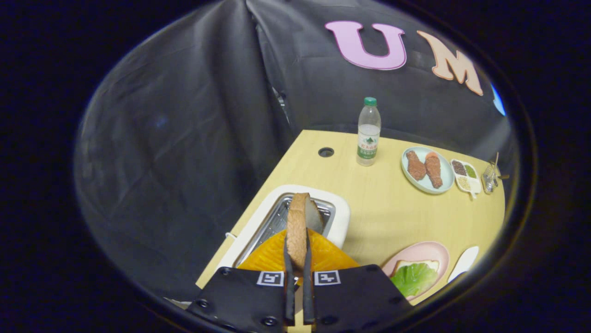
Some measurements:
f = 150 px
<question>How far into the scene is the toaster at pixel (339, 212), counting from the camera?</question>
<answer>16.5 centimeters</answer>
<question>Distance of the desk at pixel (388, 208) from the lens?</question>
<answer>31.7 centimeters</answer>
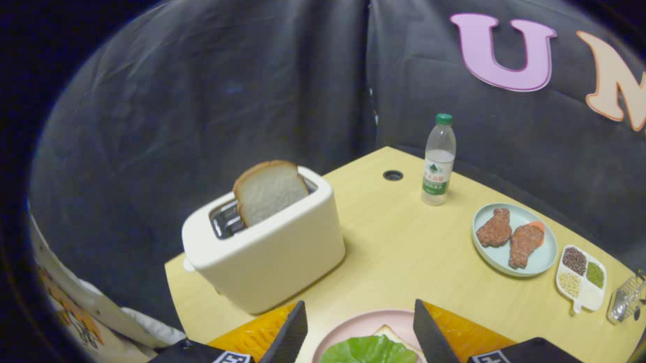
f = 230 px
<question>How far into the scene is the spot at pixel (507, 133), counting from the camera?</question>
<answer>46.0 centimeters</answer>
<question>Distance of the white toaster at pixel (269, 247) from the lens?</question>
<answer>25.4 centimeters</answer>
